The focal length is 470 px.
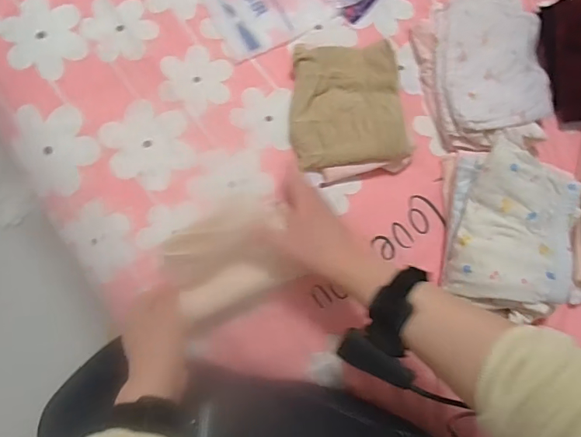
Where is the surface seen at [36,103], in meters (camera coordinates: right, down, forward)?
(-0.271, -0.121, 0.542)

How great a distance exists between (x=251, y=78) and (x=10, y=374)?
0.892 metres

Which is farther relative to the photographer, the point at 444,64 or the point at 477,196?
the point at 444,64

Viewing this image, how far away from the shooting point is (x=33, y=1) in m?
0.565

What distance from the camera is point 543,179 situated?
1.567ft

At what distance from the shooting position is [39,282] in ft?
3.492

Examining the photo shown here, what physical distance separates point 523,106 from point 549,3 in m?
0.141

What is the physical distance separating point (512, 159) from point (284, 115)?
0.813 feet

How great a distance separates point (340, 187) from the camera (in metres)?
0.540

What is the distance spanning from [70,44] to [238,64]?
0.608 feet

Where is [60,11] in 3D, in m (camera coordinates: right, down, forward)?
(-0.253, -0.226, 0.563)

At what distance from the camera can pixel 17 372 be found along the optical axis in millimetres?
1042

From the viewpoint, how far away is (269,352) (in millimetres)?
498

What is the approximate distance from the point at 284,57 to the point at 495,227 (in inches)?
11.93

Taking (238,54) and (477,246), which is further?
(238,54)

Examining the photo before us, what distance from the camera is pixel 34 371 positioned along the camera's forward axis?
1054 mm

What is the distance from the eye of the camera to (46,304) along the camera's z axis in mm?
1076

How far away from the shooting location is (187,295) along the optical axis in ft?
1.484

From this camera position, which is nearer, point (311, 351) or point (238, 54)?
point (311, 351)

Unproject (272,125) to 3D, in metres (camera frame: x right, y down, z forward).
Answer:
(-0.018, -0.101, 0.538)

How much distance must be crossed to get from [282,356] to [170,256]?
0.162 metres
